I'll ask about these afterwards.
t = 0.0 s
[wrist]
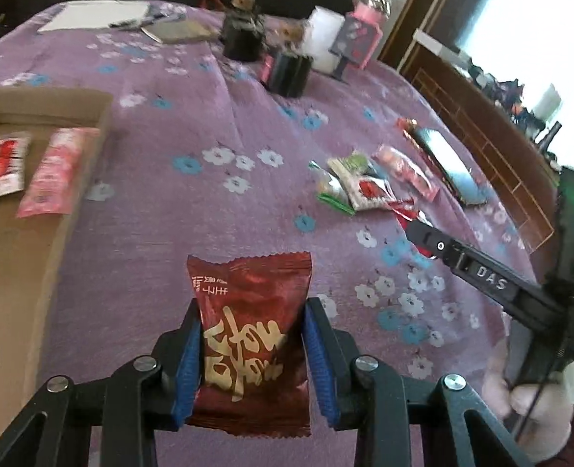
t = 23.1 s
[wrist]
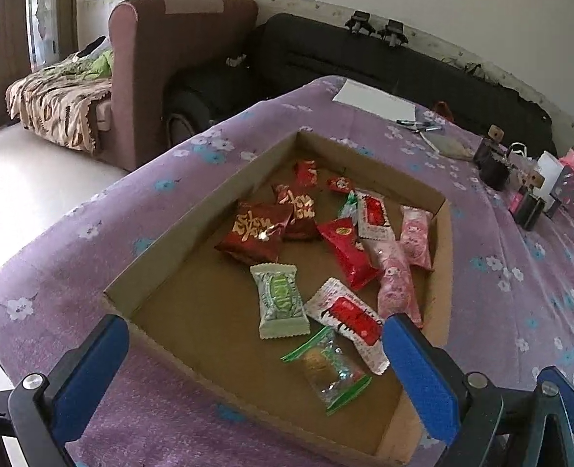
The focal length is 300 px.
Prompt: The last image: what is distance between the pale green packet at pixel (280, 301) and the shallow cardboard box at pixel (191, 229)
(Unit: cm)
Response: 8.9

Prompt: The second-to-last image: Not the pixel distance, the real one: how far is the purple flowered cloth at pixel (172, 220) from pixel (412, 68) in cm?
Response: 155.6

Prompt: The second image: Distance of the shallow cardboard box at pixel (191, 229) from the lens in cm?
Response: 22.7

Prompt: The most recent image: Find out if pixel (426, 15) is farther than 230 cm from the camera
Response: no

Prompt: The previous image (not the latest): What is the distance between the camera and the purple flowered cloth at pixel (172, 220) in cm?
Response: 19.7

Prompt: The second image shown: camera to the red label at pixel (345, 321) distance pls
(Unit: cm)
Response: 20.5

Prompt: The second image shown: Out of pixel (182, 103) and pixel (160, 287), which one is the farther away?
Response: pixel (182, 103)

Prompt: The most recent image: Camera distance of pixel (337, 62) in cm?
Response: 141.7

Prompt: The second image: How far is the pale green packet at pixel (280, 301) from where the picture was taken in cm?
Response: 20.4

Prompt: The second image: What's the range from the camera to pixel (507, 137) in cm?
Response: 126.3

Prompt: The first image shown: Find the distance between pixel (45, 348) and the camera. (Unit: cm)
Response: 11.4

